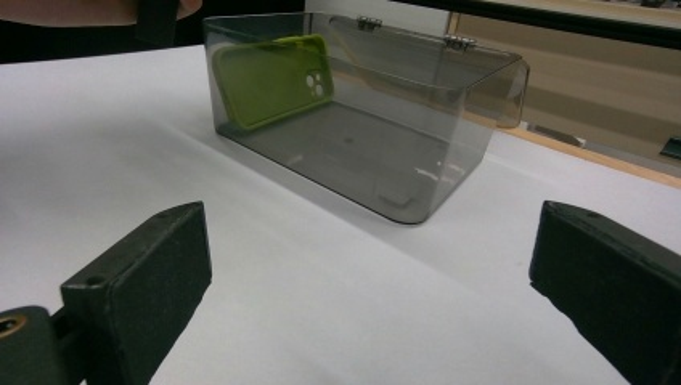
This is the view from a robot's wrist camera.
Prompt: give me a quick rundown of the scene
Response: A transparent smoky plastic box with metal hinges sits open on a white table, with a green phone case leaning inside it. Two dark gripper jaws are spread apart in the foreground. Part of a hand or arm shows at the top left.

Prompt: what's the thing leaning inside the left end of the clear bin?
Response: A green phone case

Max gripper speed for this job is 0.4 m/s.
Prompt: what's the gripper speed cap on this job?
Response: The gripper speed is capped at 0.4 m/s.

Prompt: Would you say the spot at (399, 313) lies more than 8 cm from where the camera is? Reply YES or NO.
Response: YES

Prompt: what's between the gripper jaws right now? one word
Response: Nothing

Prompt: Camera distance of the spot at (619, 222)? Use centimetres. Reply in plain English.
Response: That's 27.7 cm.

Prompt: If I'm looking through this camera, how far away is the green phone case at pixel (269, 76)? Use centimetres. Reply in plain English.
Response: Approximately 26.0 cm.

